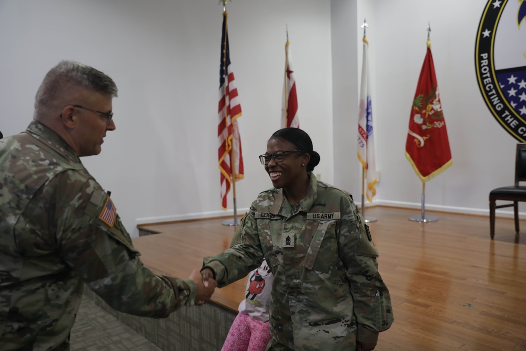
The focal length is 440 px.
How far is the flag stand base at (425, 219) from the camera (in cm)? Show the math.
Edge pixels: (408, 219), (438, 219)
Actual size ≈ 35.3 cm
Size in pixels = 438 − 408 = 30 px
Distance = focal length × actual size / size in pixels = 440 × 35.3 / 30 = 517.7 cm
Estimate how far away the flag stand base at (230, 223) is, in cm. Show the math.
Edge pixels: (221, 223), (239, 222)
Actual size ≈ 21.7 cm
Size in pixels = √((239 − 221)² + (223 − 222)²) = 18 px
Distance = focal length × actual size / size in pixels = 440 × 21.7 / 18 = 530.4 cm
